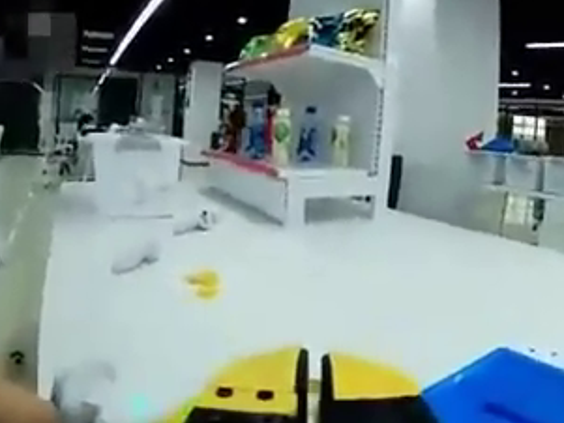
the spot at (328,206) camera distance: 1.50 m.
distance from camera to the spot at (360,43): 1.22 m.
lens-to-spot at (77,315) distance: 0.53 m.
